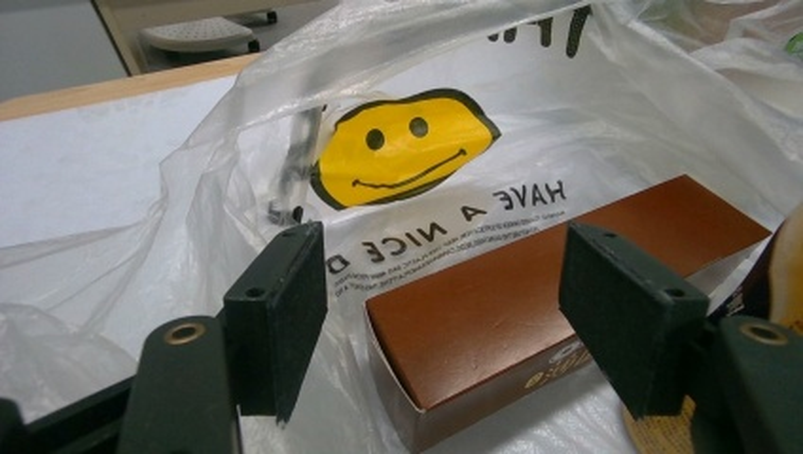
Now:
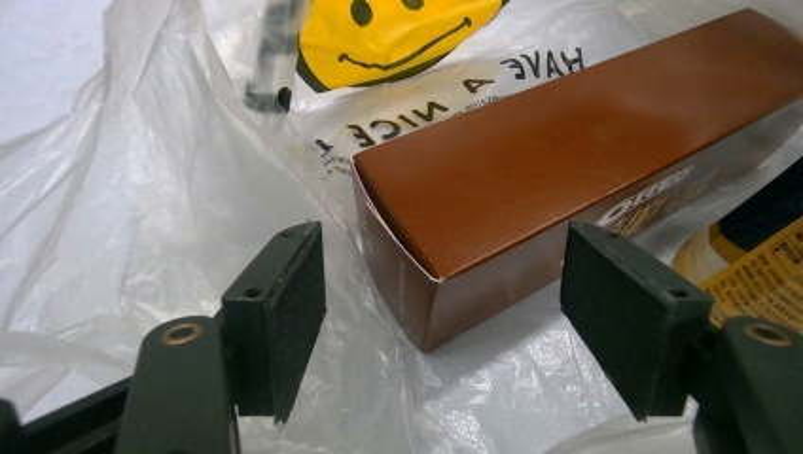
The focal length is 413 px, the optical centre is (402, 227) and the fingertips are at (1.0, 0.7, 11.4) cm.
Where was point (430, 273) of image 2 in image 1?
[416, 404]
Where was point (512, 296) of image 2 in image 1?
[490, 408]
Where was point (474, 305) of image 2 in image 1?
[453, 421]
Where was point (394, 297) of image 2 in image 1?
[390, 408]
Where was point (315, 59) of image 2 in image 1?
[332, 184]
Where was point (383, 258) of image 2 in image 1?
[383, 375]
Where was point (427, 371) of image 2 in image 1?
out of view
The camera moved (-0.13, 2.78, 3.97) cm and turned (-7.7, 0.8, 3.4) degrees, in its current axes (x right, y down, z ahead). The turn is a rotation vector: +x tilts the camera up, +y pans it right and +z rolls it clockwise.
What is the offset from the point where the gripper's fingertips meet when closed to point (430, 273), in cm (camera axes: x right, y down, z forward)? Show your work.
In image 1: (416, 404)
Lens distortion: small
Corrected for the turn = (416, 404) rotated by (7.7, -0.8, -3.4) degrees = (418, 341)
Parallax in y = 341 - 273 = 68 px
Pixels from centre = 341 - 227 = 114 px
Depth = (focal length * move down - pixels from centre * move ahead) / parallax = (413 * 2.78 - 114 * 3.97) / 68 = (1148.14 - 452.58) / 68 = 695.56 / 68 = 10.2 cm
Right of the camera = (x - centre x) * depth / focal length = (430 - 402) * 10.2 / 413 = 0.7 cm
Down from the camera = (y - centre y) * depth / focal length = (273 - 227) * 10.2 / 413 = 1.1 cm
Offset = (right, down, depth) - fingertips = (0.7, 1.1, 10.2) - (1.0, 0.7, 11.4) = (-0.3, 0.4, -1.2) cm
Is that point where the fingertips would close? yes
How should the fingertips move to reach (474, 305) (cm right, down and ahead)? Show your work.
In image 1: (453, 421)
Lens distortion: small
Corrected for the turn = (453, 421) rotated by (7.7, -0.8, -3.4) degrees = (454, 354)
Parallax in y = 354 - 305 = 49 px
Pixels from centre = 354 - 227 = 127 px
Depth = (focal length * move down - pixels from centre * move ahead) / parallax = (413 * 2.78 - 127 * 3.97) / 49 = (1148.14 - 504.19) / 49 = 643.95 / 49 = 13.1 cm
Right of the camera = (x - centre x) * depth / focal length = (474 - 402) * 13.1 / 413 = 2.3 cm
Down from the camera = (y - centre y) * depth / focal length = (305 - 227) * 13.1 / 413 = 2.5 cm
Offset = (right, down, depth) - fingertips = (2.3, 2.5, 13.1) - (1.0, 0.7, 11.4) = (1.3, 1.8, 1.7) cm
Is that point where the fingertips would close? no
